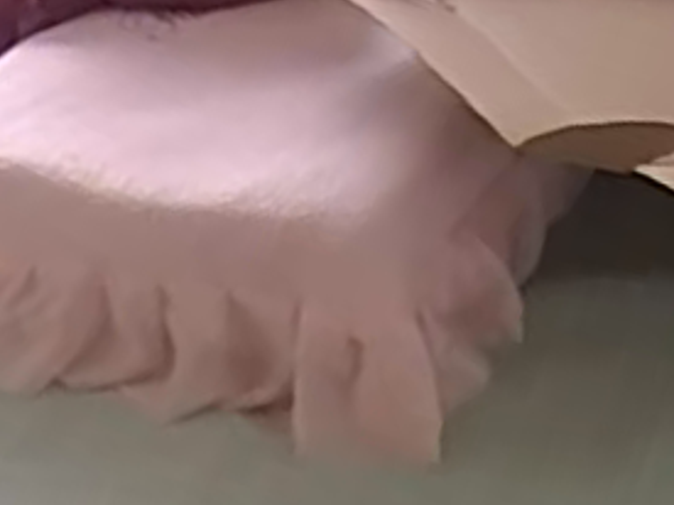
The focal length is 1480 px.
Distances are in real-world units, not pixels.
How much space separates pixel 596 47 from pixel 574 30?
0.025 m

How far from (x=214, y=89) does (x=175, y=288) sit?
0.565 feet

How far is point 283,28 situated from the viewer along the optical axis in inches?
41.63

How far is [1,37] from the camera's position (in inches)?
44.31

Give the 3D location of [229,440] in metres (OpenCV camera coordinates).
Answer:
(-0.060, 0.107, 0.858)

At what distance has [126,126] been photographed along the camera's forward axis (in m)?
0.967

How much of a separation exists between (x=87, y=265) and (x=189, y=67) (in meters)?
0.189

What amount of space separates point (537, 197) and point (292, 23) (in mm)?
258

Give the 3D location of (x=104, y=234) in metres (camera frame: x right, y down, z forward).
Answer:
(-0.133, -0.010, 0.897)

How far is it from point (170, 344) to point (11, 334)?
8.6 centimetres

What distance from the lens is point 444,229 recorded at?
87.2 cm

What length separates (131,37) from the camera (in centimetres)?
106.0

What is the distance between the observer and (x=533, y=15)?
3.115 feet

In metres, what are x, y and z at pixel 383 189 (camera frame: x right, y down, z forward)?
(0.028, -0.036, 0.866)

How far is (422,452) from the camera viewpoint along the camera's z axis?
32.53 inches

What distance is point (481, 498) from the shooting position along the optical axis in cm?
78.4

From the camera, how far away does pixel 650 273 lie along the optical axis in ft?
2.915

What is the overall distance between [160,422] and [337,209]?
162 mm
